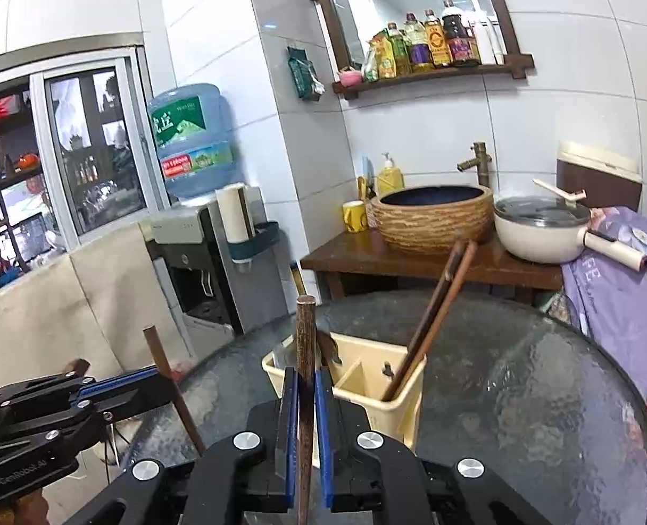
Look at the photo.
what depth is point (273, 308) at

1235 millimetres

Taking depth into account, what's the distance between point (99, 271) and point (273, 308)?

671 millimetres

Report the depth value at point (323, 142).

1166 millimetres

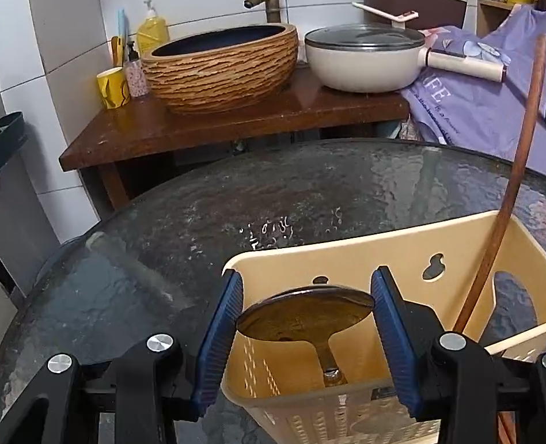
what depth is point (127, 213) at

481 millimetres

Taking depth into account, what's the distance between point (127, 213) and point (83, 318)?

186 millimetres

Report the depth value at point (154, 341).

82 millimetres

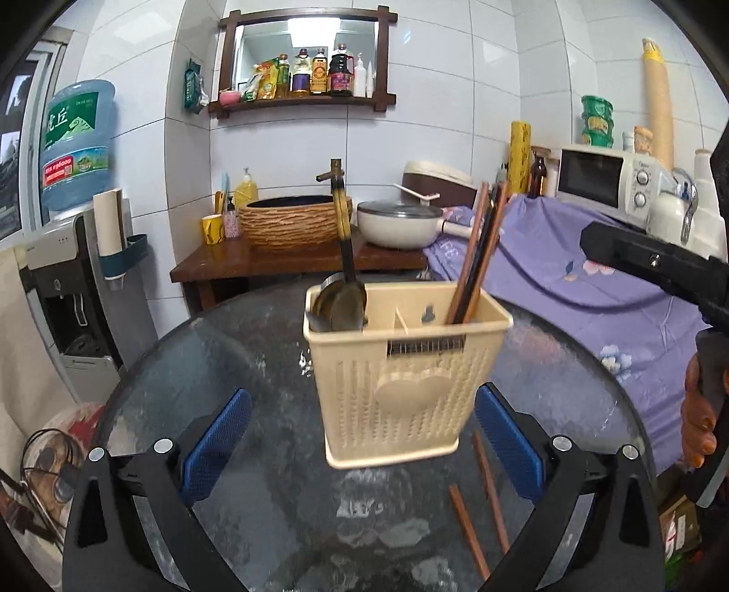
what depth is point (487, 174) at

1173 millimetres

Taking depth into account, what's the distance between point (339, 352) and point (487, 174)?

1365 millimetres

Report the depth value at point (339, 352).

164 millimetres

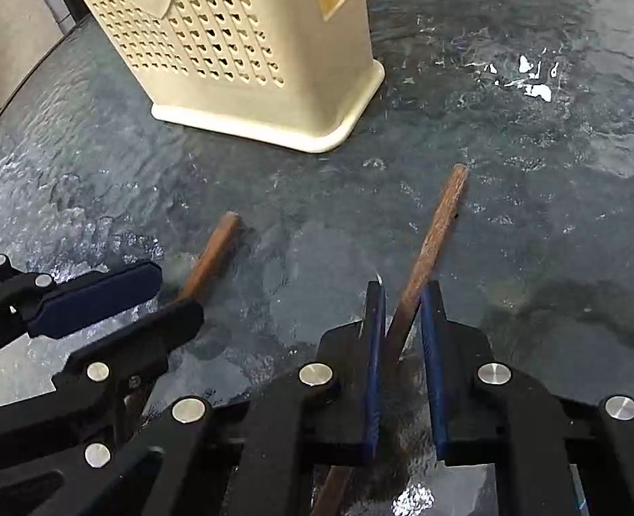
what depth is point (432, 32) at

199 millimetres

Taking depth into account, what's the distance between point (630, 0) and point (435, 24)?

142 millimetres

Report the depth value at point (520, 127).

153 millimetres

